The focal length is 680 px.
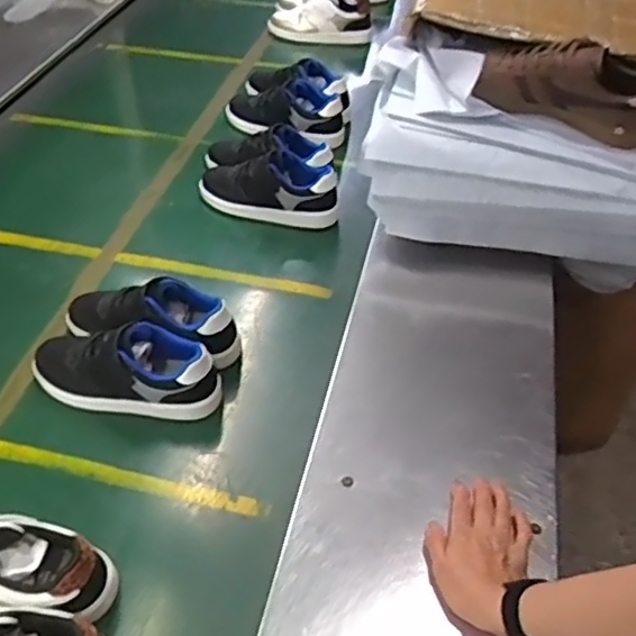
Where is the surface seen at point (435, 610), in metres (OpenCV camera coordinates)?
(0.110, 0.274, 0.631)

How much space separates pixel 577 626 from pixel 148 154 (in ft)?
3.75

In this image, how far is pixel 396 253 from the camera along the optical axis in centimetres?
102.0

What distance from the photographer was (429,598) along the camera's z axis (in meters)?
0.64

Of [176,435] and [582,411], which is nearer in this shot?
[176,435]

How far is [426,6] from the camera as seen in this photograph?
959mm

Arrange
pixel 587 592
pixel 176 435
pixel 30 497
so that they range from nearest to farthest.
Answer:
1. pixel 587 592
2. pixel 30 497
3. pixel 176 435

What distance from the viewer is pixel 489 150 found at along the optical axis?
926mm

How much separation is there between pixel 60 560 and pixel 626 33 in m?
0.96

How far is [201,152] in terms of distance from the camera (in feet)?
4.06

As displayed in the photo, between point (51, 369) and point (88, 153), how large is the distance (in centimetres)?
66.6

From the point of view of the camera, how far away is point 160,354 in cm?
83.6

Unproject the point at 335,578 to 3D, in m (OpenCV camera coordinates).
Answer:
(0.017, 0.251, 0.649)

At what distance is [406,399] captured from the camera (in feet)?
3.10

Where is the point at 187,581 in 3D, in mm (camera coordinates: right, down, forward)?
(-132, 265, 673)

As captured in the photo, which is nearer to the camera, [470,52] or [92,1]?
[470,52]

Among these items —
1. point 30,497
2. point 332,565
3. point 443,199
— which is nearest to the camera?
point 332,565

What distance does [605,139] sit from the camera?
0.94 metres

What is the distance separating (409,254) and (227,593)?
55.8cm

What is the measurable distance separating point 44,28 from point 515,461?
161.7 centimetres

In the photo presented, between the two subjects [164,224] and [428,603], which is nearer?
[428,603]

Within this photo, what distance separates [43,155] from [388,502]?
1057 millimetres

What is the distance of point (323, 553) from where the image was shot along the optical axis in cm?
66.7
